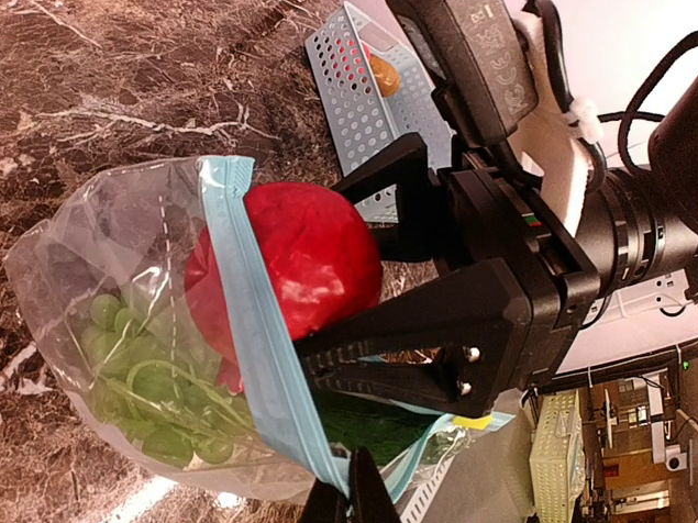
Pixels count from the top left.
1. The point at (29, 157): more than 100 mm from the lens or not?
Yes.
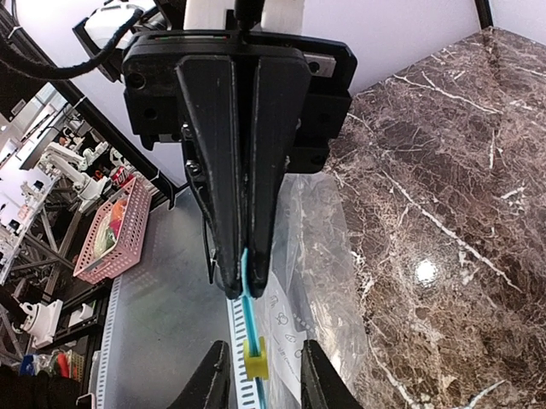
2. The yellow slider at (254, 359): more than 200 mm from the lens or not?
No.
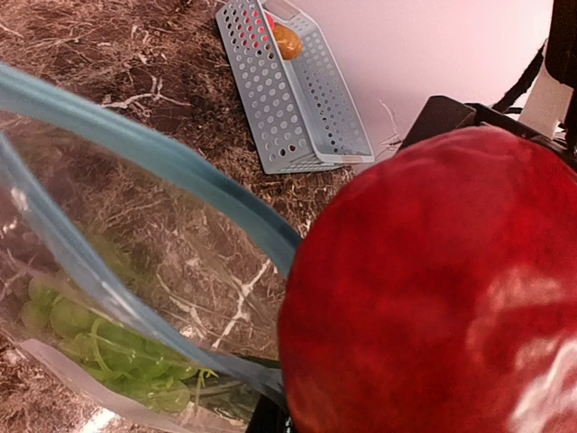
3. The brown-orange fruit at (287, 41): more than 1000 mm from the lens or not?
No.
